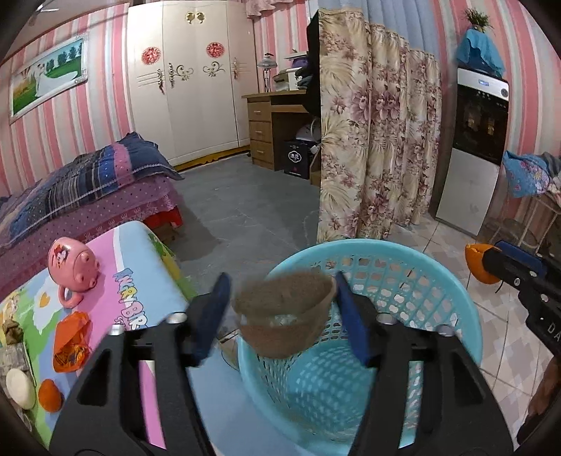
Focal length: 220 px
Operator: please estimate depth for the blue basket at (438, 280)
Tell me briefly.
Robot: 21.0 cm from the camera.
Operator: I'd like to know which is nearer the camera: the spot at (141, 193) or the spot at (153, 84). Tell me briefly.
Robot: Going with the spot at (141, 193).
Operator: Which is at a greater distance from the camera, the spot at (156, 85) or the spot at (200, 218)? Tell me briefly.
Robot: Probably the spot at (156, 85).
